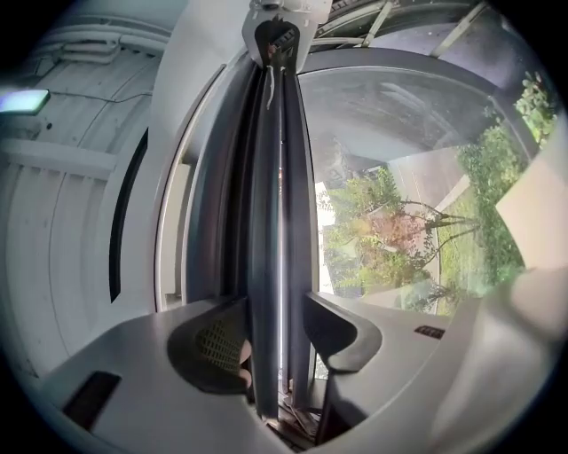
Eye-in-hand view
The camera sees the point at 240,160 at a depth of 111 mm.
